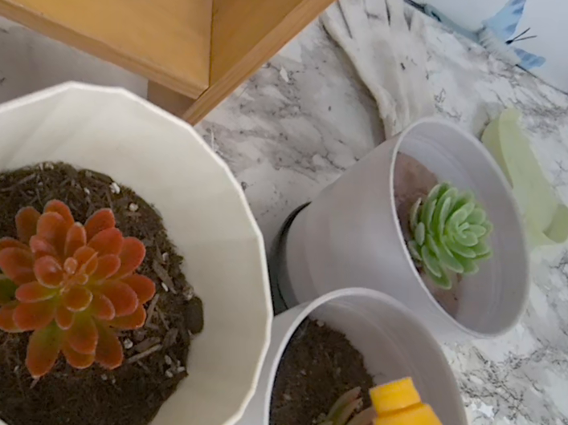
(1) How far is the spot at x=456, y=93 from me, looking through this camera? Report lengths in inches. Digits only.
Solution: 27
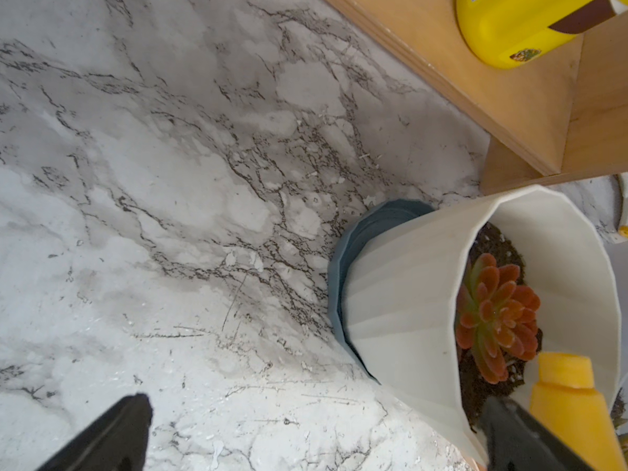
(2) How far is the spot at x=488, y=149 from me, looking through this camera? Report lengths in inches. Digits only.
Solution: 14
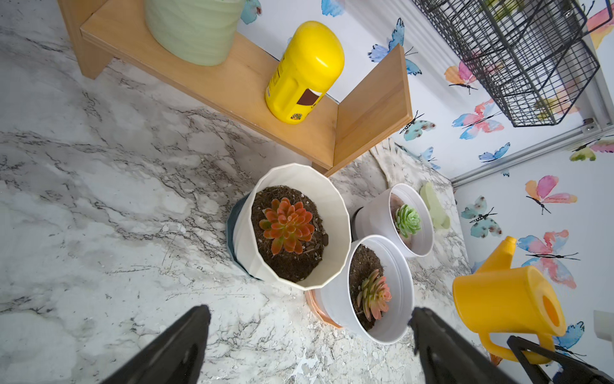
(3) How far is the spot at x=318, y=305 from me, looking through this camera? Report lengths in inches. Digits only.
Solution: 14
